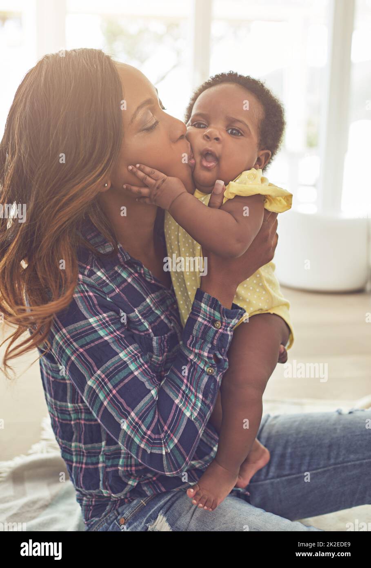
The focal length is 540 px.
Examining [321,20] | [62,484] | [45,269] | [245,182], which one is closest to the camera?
[45,269]

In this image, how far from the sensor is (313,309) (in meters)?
3.82

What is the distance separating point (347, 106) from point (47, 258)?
4.72m

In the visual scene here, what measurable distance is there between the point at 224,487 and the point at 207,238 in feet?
1.57

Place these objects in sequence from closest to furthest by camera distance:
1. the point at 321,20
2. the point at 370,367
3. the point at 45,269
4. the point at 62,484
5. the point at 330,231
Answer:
the point at 45,269 → the point at 62,484 → the point at 370,367 → the point at 330,231 → the point at 321,20

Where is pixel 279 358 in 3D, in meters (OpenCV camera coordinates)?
(0.23, 0.18, 1.33)

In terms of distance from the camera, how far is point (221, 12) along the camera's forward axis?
477cm

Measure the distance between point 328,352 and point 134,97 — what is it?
7.59ft

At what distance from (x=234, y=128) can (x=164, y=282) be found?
394 millimetres

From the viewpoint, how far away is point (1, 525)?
1441 mm

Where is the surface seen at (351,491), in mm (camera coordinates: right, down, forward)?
(372, 464, 1219)

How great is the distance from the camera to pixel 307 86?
18.2 feet

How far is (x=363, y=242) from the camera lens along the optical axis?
14.0 feet

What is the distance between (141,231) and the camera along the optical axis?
1.15 meters

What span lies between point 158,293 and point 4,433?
48.1 inches

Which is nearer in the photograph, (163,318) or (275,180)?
(163,318)

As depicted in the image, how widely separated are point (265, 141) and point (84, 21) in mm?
3785

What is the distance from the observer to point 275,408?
227cm

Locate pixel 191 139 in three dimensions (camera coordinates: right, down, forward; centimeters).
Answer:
(1, -32, 121)

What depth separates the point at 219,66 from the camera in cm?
481

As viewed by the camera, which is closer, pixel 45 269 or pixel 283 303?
pixel 45 269

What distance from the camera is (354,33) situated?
4.92 m
